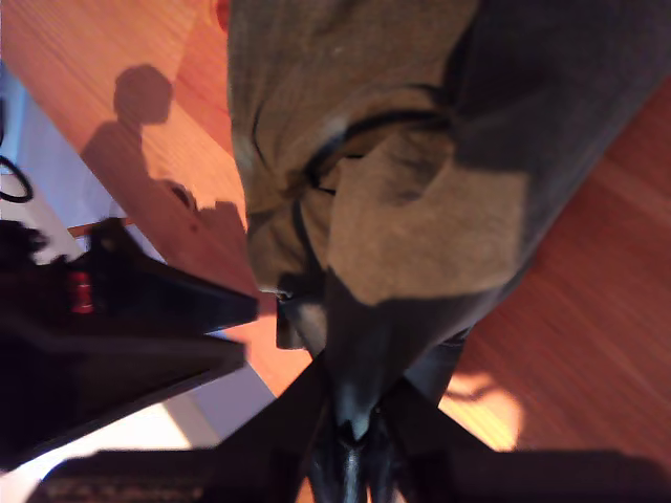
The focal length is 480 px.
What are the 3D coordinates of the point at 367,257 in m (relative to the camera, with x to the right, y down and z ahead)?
(0.006, 0.001, 0.120)

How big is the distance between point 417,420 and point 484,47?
117 mm

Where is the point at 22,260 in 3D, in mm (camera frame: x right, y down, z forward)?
(-129, 4, 194)

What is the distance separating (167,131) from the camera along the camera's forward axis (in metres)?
0.28

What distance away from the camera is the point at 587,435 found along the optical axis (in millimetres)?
163

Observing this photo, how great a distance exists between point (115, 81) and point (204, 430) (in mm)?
225

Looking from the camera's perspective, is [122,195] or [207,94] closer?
[207,94]

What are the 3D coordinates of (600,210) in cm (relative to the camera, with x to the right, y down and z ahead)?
(8.1, -1.3, 15.1)

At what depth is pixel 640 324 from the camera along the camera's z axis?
0.489ft

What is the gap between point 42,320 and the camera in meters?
0.15

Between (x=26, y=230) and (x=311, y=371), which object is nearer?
(x=311, y=371)

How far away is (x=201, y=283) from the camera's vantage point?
0.704ft

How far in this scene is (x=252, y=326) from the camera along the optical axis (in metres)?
0.25

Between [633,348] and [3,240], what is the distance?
0.776 feet

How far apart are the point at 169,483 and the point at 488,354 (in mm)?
147

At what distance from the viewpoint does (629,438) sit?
0.15 meters

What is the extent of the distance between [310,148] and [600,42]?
0.10 meters

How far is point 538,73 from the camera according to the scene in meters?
0.14

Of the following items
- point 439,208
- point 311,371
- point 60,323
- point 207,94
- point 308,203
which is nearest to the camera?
point 311,371

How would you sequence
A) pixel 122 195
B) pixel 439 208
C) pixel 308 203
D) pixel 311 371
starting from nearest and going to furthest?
pixel 311 371
pixel 439 208
pixel 308 203
pixel 122 195

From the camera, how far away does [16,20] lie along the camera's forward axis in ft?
1.22

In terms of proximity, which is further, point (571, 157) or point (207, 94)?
point (207, 94)

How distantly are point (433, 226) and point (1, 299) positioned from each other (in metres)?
0.13
